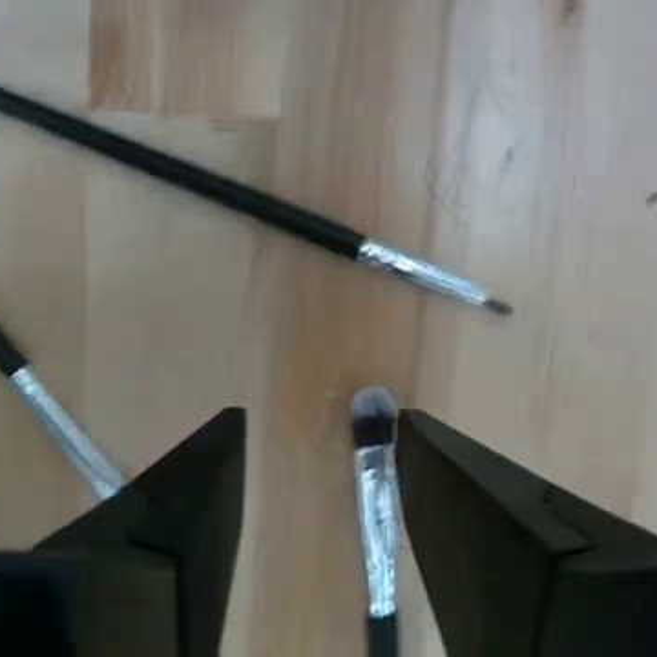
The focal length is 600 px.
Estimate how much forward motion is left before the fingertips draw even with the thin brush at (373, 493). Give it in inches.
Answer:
0.9 inches.
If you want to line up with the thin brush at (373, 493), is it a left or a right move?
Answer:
Right.
